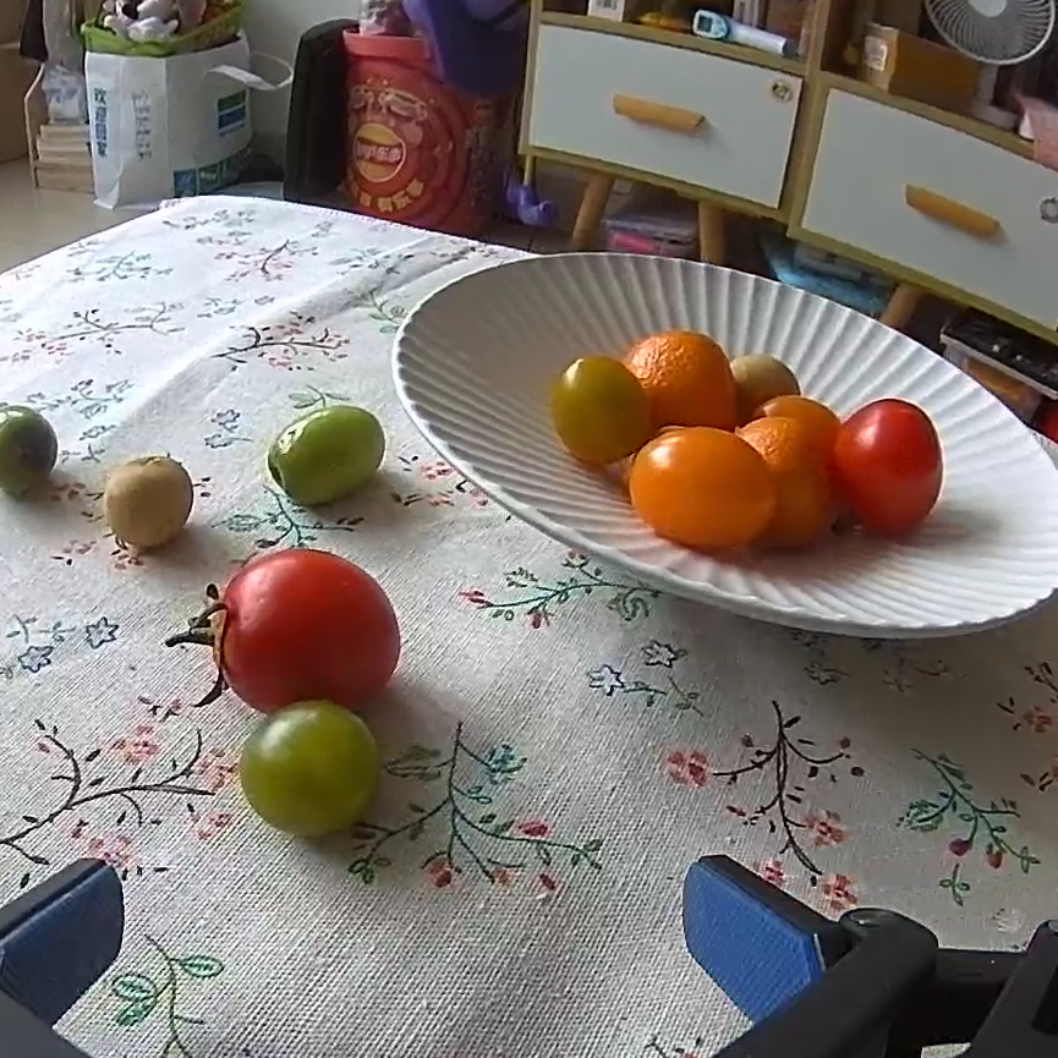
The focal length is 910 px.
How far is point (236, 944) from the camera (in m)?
0.16
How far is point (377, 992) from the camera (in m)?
0.16
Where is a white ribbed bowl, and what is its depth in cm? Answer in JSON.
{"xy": [996, 570], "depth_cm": 20.0}
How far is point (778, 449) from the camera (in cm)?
22.3
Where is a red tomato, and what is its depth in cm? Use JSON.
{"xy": [307, 626], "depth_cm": 18.5}
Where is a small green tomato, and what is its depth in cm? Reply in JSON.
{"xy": [310, 766], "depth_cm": 17.1}
